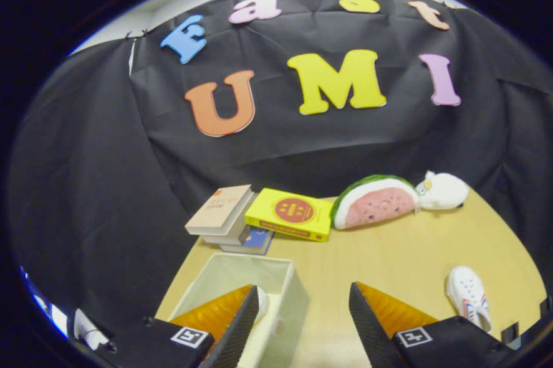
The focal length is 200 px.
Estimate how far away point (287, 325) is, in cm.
29.8
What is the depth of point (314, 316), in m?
0.391
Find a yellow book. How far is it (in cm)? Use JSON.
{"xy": [291, 214], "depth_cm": 62.3}
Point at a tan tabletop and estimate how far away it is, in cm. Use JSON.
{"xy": [400, 256], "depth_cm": 49.2}
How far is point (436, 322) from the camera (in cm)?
6.6
